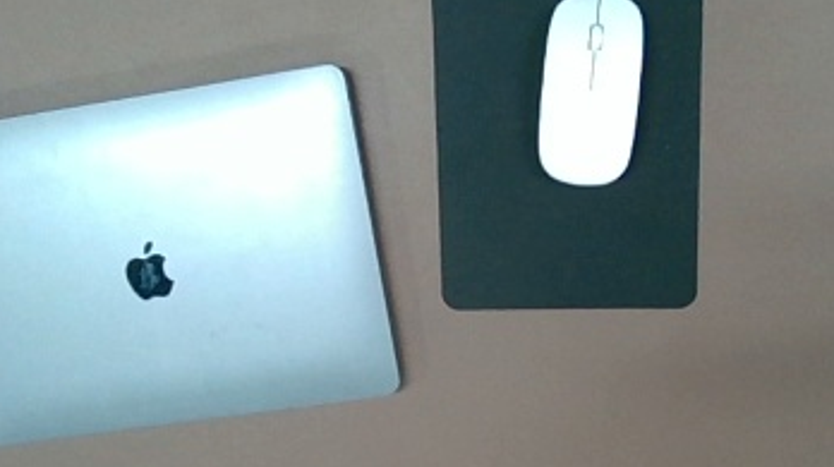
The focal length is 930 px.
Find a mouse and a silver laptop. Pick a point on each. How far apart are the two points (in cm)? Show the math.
Mouse: pixel (593, 65), depth ≈ 55.1 cm
Silver laptop: pixel (140, 262), depth ≈ 60.1 cm
Difference across the image ≈ 31.1 cm
Depth difference = 60.1 − 55.1 = 5.0 cm
Straight-line distance = √(difference across the image² + depth difference²) = √(31.1² + 5.0²) = 31.5 cm
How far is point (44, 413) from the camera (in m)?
0.63
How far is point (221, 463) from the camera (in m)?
0.64
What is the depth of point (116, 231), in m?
0.60
